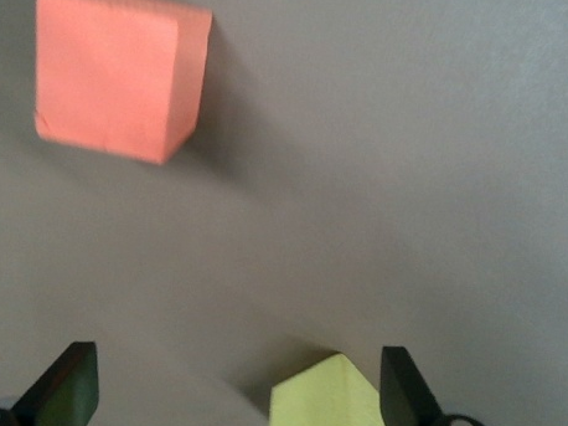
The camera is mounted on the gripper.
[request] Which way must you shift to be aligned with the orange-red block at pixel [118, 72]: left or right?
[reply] Left.
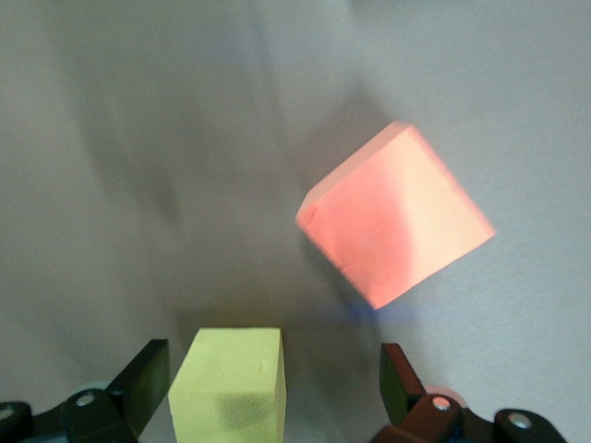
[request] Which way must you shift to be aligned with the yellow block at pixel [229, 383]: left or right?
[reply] Left.
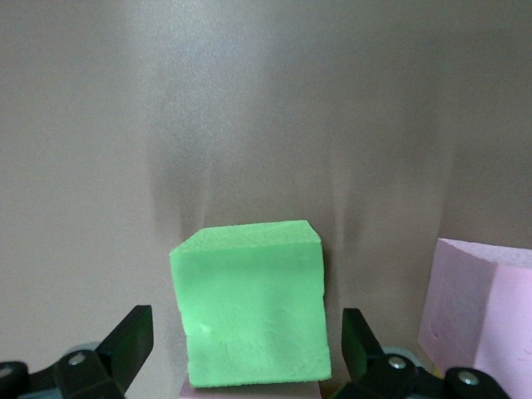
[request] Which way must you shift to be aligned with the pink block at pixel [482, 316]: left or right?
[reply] Right.
